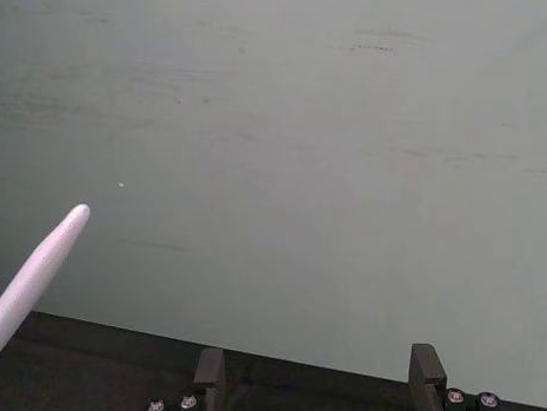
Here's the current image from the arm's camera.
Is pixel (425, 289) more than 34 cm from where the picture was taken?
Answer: Yes
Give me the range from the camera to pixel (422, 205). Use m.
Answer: 0.611 m
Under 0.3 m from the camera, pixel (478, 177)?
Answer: No
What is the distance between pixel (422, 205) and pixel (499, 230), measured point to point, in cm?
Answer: 10.3 cm
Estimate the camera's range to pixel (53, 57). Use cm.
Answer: 66.7 cm
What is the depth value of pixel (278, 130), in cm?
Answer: 62.5 cm
